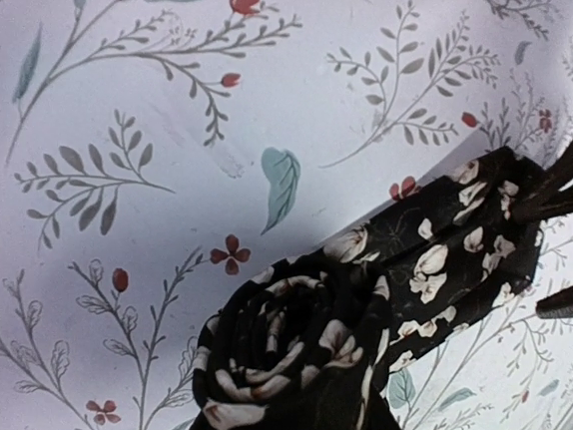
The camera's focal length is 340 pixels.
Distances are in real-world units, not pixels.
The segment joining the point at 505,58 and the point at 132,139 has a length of seventeen centimetres.
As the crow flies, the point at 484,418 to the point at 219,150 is twenty-one centimetres.
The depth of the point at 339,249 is eleven centimetres.
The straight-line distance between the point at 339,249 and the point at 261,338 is four centimetres.
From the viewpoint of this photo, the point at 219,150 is eleven centimetres away.
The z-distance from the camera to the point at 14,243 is nine centimetres.
